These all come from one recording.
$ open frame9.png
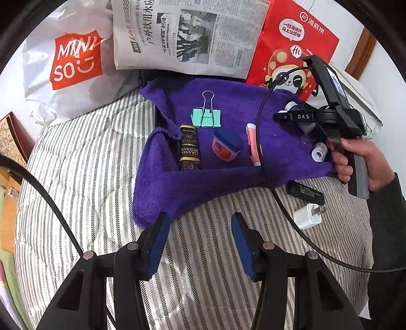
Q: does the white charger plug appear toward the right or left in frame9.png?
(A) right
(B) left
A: A
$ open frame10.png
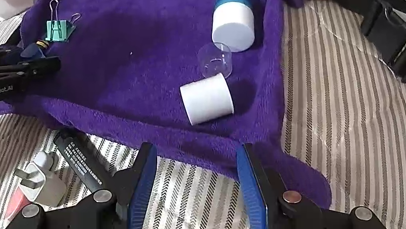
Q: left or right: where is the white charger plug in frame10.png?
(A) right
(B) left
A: B
